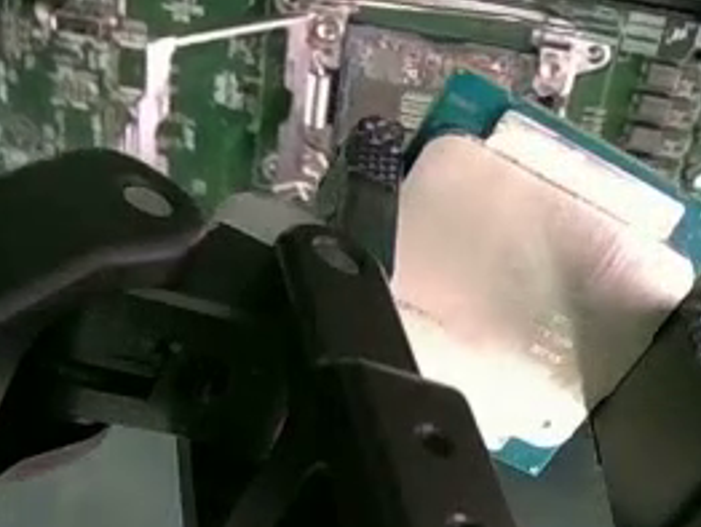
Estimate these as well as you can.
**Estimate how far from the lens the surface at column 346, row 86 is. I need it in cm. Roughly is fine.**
Close to 34 cm.

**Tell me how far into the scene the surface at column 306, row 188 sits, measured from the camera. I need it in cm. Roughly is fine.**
35 cm.

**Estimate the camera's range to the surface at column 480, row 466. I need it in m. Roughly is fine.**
Estimated at 0.08 m.

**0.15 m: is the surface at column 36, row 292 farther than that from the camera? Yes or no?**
No.

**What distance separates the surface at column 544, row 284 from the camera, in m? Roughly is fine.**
That's 0.15 m.

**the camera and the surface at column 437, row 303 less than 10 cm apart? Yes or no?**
No.

